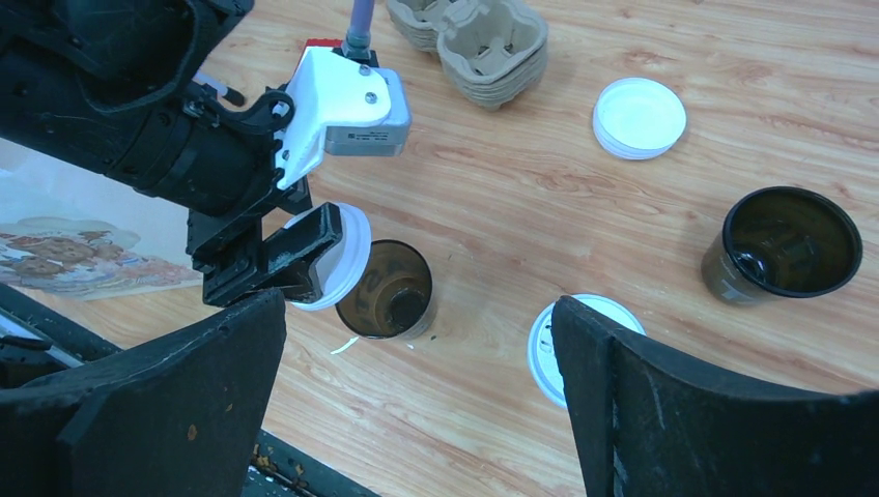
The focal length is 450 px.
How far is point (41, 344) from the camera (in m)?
0.521
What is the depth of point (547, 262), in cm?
46.2
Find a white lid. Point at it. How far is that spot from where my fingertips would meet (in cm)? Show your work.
Where the fingertips would meet: pixel (417, 299), depth ~ 14.9 cm
White lid: pixel (639, 114), depth ~ 47.4 cm
Ahead = object depth - fingertip depth = 47.4 - 14.9 = 32.5 cm
Right of the fingertips ~ 22.4 cm
Down from the fingertips ~ -15.9 cm
Distance = sqrt(ahead**2 + right**2 + down**2) = sqrt(32.5**2 + 22.4**2 + (-15.9)**2) = 42.6 cm
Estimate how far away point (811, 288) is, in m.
0.345
